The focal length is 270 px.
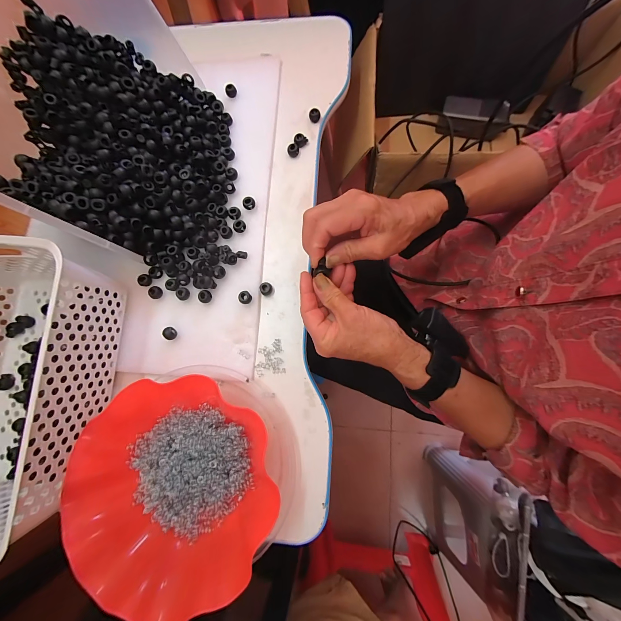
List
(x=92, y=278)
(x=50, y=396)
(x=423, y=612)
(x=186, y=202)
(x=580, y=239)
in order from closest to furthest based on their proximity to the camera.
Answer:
1. (x=580, y=239)
2. (x=50, y=396)
3. (x=92, y=278)
4. (x=186, y=202)
5. (x=423, y=612)

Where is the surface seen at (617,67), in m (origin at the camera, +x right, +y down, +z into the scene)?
(0.564, -0.446, 0.490)

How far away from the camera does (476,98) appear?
1.890 ft

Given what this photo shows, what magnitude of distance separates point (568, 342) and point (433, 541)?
962mm

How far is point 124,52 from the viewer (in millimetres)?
367

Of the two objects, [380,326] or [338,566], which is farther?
[338,566]

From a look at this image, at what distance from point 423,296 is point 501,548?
0.60 m

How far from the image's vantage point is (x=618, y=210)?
0.630ft

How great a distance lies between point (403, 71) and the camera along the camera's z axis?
1.846ft

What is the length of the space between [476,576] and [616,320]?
76.3 centimetres

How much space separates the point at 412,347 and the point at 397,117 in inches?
24.44

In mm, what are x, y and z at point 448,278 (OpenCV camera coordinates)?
(208, -49, 402)

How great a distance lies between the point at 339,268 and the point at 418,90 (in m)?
0.56

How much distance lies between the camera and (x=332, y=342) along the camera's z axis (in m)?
0.28

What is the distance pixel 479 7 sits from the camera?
484 mm

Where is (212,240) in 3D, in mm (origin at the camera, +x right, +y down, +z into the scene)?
(-140, -100, 381)

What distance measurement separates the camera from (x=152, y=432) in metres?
0.33

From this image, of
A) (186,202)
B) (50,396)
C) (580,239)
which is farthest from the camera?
(186,202)

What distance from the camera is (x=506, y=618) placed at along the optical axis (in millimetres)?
556

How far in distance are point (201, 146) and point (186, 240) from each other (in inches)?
5.44

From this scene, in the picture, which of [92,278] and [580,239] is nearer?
[580,239]

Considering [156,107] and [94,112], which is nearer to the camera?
[94,112]

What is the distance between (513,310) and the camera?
0.27m
